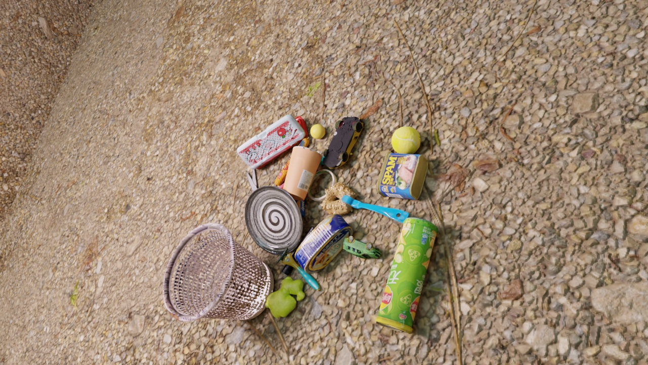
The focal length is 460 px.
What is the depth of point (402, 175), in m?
0.99
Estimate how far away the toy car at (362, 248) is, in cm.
101.4
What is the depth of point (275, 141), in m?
1.26
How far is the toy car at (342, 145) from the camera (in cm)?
118.1
